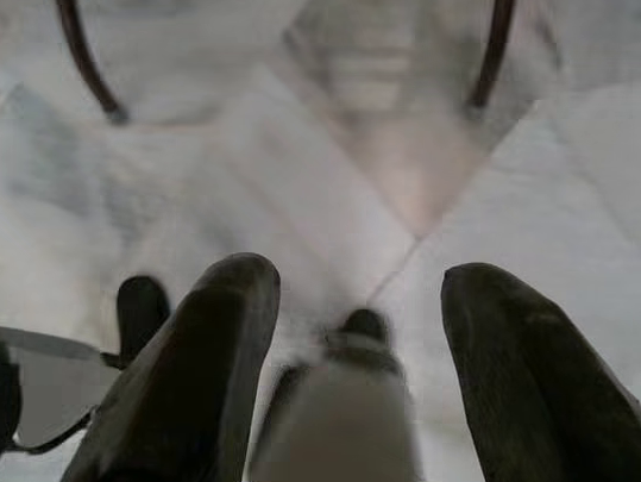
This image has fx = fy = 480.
The camera is separated from point x=605, y=394 by 0.059 metres.
A straight line from point x=529, y=385 to point x=340, y=82 would be 0.632 metres long.
Measured from the camera, point x=268, y=11 is 0.656 metres away.
For point x=340, y=82 versus point x=529, y=385, closer to the camera is point x=529, y=385.
Measured from the camera, point x=105, y=250 is 0.662 metres away.
The image puts point x=125, y=292 at a depth of 0.644 metres.
From the lens, point x=45, y=157 is about 0.667 metres away.
